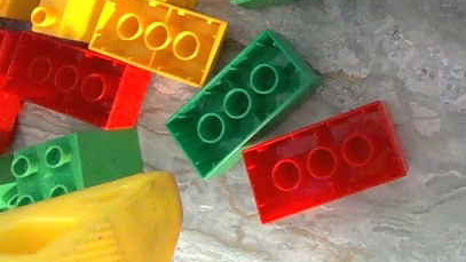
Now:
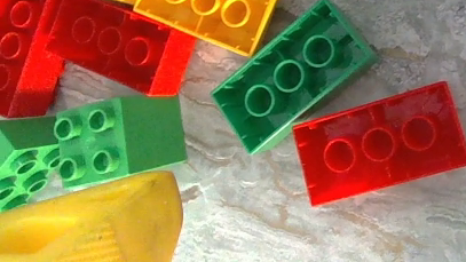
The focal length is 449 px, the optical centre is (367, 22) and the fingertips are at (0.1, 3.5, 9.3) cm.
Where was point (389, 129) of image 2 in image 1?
[331, 148]
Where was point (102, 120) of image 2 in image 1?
[59, 156]
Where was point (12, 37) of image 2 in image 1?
out of view
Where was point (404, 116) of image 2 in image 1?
[345, 134]
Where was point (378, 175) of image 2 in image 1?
[323, 191]
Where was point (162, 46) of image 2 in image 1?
[117, 81]
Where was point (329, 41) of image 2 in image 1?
[273, 69]
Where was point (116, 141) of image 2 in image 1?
[73, 175]
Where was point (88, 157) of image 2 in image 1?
[46, 192]
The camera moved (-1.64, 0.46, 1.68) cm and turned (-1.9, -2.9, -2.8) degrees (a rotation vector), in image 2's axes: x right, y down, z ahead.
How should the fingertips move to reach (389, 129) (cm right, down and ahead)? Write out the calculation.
Same point in image 1: (331, 148)
Lens distortion: small
With the camera's turn undone = (331, 148) rotated by (1.9, 2.9, 2.8) degrees = (348, 130)
Shift in x = 348 - 389 = -41 px
Pixels from centre = 348 - 367 = -19 px
Depth = (focal length · move right - pixels from centre · move ahead) / shift = (449 · (-1.64) - (-19) · 1.68) / (-41) = (-736.36 - (-31.92)) / (-41) = -704.44 / (-41) = 17.2 cm
Right of the camera = (x - centre x) · depth / focal length = (389 - 367) · 17.2 / 449 = 0.8 cm
Down from the camera = (y - centre y) · depth / focal length = (129 - 22) · 17.2 / 449 = 4.1 cm
Offset = (right, down, depth) - fingertips = (0.8, 4.1, 17.2) - (0.1, 3.5, 9.3) = (0.7, 0.6, 7.9) cm
Would the fingertips close on that exact spot? no
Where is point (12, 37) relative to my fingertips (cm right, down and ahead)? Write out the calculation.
Same point in image 1: out of view, so can't triangulate
Estimated depth ≈ 21.7 cm
Right of the camera ≈ -17.5 cm
Down from the camera ≈ 0.7 cm
Offset = (right, down, depth) - fingertips = (-17.5, 0.7, 21.7) - (0.1, 3.5, 9.3) = (-17.6, -2.8, 12.4) cm
Would the fingertips close on that exact spot? no
